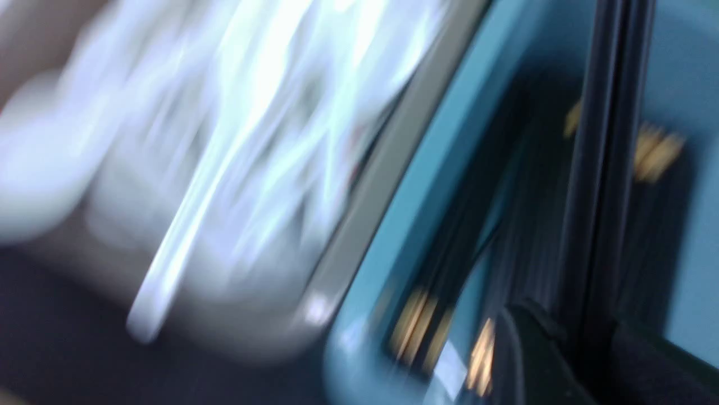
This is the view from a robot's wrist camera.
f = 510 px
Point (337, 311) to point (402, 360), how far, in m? 0.079m.
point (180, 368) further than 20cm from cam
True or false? True.
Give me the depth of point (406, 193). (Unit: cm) 26.5cm.
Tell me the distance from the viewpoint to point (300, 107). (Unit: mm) 299mm.
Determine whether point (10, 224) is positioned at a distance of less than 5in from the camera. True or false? False.
